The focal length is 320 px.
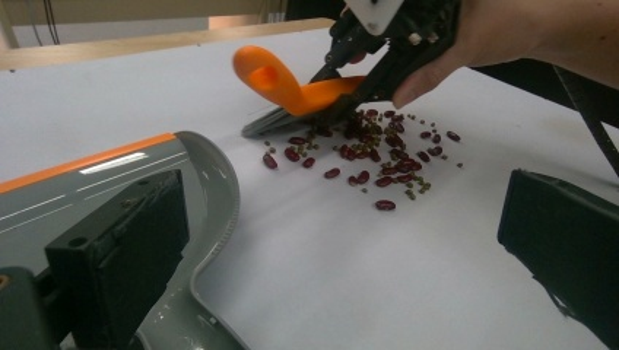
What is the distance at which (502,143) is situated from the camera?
371 mm

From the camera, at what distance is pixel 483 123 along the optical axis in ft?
1.33

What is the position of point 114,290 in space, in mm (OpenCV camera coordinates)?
(-37, 22, 60)

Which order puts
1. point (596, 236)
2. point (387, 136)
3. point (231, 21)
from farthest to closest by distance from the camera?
point (231, 21), point (387, 136), point (596, 236)

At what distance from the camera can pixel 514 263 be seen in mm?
229

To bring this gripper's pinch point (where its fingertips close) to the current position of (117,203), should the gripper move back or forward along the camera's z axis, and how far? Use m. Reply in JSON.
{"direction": "back", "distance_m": 0.042}

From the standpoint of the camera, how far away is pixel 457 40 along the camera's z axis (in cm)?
23.0

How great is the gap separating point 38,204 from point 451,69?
29.5 centimetres

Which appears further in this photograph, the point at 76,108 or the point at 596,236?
the point at 76,108

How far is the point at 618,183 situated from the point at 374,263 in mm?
332

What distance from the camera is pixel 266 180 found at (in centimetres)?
25.0

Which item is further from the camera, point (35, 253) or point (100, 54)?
point (100, 54)

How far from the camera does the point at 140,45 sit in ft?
1.42

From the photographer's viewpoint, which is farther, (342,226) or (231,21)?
(231,21)

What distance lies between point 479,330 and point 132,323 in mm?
191

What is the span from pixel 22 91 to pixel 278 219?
0.866 feet

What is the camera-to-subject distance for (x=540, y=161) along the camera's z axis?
0.35 metres

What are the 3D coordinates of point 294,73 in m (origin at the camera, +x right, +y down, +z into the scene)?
(-0.020, -0.133, 0.415)

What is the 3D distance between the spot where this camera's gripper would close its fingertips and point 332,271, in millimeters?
104

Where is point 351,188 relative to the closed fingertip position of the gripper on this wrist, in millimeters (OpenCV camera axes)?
(24, 9, 149)

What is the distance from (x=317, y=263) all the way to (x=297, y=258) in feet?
0.04

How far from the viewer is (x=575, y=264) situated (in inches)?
2.74

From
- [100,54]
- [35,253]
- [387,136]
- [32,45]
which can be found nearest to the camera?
[35,253]

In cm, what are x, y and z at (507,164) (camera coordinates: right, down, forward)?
(21.2, -1.2, 33.7)

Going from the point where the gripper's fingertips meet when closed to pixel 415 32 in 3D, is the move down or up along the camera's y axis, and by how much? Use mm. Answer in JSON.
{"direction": "up", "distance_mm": 90}

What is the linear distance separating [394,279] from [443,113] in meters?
0.28

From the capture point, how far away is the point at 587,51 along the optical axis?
251 mm
